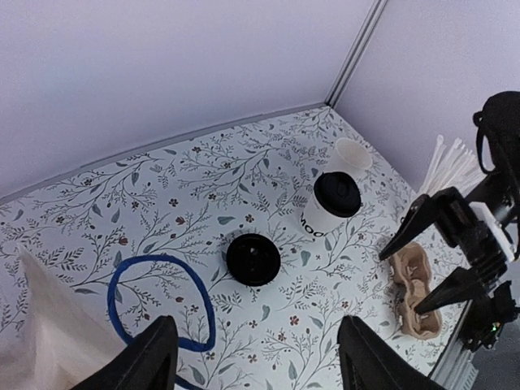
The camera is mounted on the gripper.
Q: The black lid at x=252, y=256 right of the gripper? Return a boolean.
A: False
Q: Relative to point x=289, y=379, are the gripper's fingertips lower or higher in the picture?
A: Higher
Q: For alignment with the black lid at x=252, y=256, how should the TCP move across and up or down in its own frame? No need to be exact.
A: Left 1cm, down 21cm
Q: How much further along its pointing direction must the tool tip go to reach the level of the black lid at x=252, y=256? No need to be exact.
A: 30cm
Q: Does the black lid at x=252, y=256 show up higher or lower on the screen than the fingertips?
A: Higher
